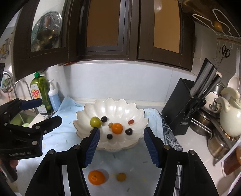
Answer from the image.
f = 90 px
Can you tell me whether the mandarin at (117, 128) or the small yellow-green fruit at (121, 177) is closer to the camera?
The small yellow-green fruit is the nearer one.
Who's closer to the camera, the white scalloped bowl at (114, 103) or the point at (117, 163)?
It looks like the point at (117, 163) is nearer.
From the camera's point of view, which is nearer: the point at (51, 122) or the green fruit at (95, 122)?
It's the point at (51, 122).
